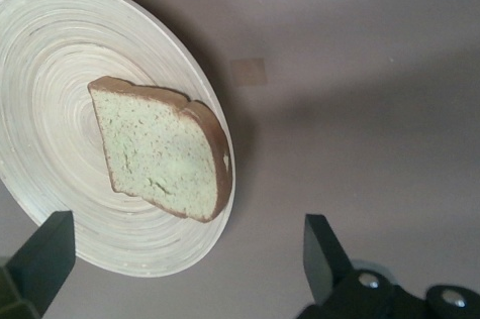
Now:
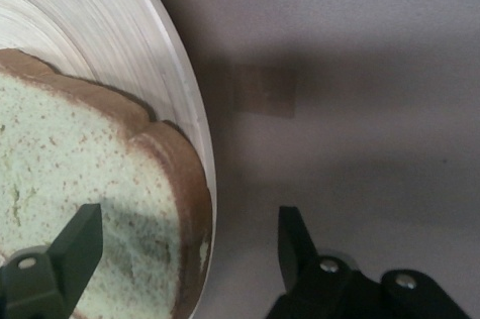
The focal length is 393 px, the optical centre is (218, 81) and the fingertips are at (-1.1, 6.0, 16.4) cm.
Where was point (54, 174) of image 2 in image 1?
[144, 139]
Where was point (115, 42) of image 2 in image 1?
[161, 64]
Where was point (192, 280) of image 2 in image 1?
[223, 175]
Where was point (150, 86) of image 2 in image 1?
[184, 83]
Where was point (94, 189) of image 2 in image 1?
[167, 141]
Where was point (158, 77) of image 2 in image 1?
[186, 78]
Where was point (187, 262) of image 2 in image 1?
[218, 167]
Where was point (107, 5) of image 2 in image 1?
[153, 46]
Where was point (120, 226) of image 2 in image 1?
[184, 157]
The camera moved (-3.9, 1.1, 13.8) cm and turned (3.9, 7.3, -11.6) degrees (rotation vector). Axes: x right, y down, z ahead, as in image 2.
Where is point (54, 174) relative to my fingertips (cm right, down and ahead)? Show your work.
Match in image 1: (144, 139)
Lens distortion: small
Without the rotation = (144, 139) rotated by (-3.9, -7.3, 11.6) degrees = (76, 147)
Shift in y = 147 - 174 = -27 px
Pixels from centre = 147 - 81 = 66 px
Depth = (focal length * move down - pixels from centre * move ahead) / shift = (393 * 1.1 - 66 * 13.8) / (-27) = (432.3 - 910.8) / (-27) = -478.5 / (-27) = 17.7 cm
Right of the camera = (x - centre x) * depth / focal length = (54 - 218) * 17.7 / 393 = -7.4 cm
Down from the camera = (y - centre y) * depth / focal length = (174 - 81) * 17.7 / 393 = 4.2 cm
Offset = (right, down, depth) - fingertips = (-7.4, 4.2, 17.7) - (-1.1, 6.0, 16.4) = (-6.3, -1.8, 1.3) cm
Between the fingers? no
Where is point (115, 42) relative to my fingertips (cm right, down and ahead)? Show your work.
Match in image 1: (161, 64)
Lens distortion: small
Without the rotation = (161, 64) rotated by (-3.9, -7.3, 11.6) degrees = (111, 74)
Shift in y = 74 - 42 = 32 px
Pixels from centre = 74 - 81 = -7 px
Depth = (focal length * move down - pixels from centre * move ahead) / shift = (393 * 1.1 - (-7) * 13.8) / 32 = (432.3 - (-96.6)) / 32 = 528.9 / 32 = 16.5 cm
Right of the camera = (x - centre x) * depth / focal length = (115 - 218) * 16.5 / 393 = -4.3 cm
Down from the camera = (y - centre y) * depth / focal length = (42 - 81) * 16.5 / 393 = -1.6 cm
Offset = (right, down, depth) - fingertips = (-4.3, -1.6, 16.5) - (-1.1, 6.0, 16.4) = (-3.2, -7.6, 0.1) cm
Between the fingers? no
